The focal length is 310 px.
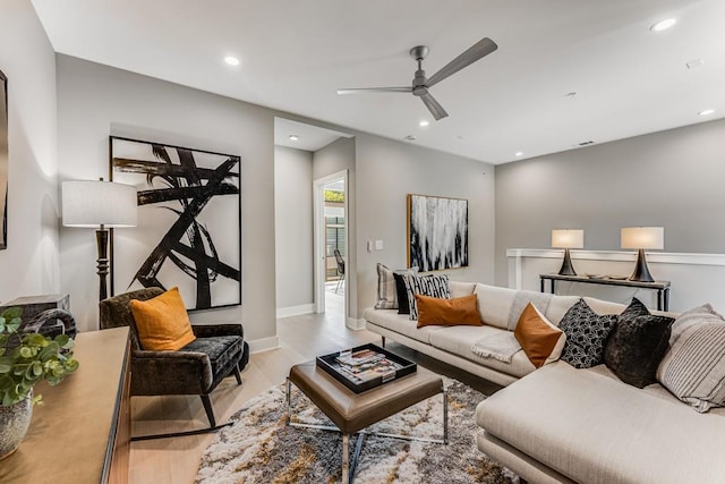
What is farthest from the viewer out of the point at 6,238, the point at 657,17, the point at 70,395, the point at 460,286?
the point at 460,286

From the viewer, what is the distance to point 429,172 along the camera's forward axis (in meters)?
5.21

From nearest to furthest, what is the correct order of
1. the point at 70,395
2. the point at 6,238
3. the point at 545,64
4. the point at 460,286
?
the point at 70,395, the point at 6,238, the point at 545,64, the point at 460,286

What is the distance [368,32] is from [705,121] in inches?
186

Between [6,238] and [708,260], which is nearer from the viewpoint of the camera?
[6,238]

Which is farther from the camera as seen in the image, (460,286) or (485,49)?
(460,286)

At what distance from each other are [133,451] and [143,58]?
2877mm

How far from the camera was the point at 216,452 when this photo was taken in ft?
6.07

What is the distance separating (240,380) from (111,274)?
1424 millimetres

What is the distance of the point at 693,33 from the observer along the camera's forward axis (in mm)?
2262

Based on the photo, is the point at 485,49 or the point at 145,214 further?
the point at 145,214

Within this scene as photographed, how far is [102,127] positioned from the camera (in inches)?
105

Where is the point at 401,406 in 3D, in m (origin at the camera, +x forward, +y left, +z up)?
(1.71, -0.21, -0.89)

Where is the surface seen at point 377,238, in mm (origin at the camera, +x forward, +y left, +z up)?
(4523, -220, 49)

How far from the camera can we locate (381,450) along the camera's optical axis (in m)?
1.88

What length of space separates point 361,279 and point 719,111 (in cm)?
475

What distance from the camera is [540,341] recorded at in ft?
7.04

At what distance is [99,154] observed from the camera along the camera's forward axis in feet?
8.73

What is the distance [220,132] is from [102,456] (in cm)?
315

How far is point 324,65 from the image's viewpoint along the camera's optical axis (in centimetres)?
268

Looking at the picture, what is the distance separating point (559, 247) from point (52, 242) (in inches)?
239

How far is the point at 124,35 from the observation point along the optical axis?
2.29m

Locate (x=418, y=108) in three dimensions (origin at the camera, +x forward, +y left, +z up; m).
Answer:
(3.56, -0.64, 1.52)
